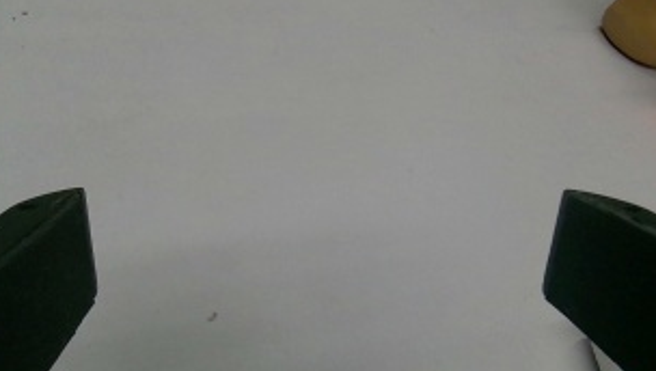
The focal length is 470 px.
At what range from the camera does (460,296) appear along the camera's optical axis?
0.200 metres

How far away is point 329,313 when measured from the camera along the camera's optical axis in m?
0.177

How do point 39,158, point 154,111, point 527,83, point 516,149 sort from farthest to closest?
point 527,83, point 516,149, point 154,111, point 39,158

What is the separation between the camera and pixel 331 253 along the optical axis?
0.635 feet

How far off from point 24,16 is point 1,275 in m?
0.222

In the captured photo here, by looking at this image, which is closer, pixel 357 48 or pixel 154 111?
pixel 154 111

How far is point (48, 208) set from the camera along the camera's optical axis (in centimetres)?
7.6

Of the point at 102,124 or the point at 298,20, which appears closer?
the point at 102,124

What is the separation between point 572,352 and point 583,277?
0.436 feet

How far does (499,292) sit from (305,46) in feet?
0.557

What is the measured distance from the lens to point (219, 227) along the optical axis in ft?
0.608

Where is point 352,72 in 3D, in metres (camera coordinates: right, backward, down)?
(0.014, -0.274, -0.065)

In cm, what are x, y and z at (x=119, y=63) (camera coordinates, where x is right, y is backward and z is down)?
(-10.3, -22.5, -6.1)

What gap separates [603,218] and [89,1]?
0.866ft

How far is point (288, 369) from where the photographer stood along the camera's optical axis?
0.522 feet

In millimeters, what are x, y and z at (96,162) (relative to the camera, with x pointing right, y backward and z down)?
(-96, -186, -9)

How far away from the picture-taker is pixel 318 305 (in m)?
0.178

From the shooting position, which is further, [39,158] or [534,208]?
[534,208]

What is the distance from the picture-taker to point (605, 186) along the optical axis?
27.5 centimetres

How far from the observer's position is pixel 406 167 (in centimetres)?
23.8

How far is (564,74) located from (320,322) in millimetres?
266

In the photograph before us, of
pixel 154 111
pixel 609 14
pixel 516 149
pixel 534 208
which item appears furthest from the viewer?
pixel 609 14

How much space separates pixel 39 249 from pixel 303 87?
197 mm
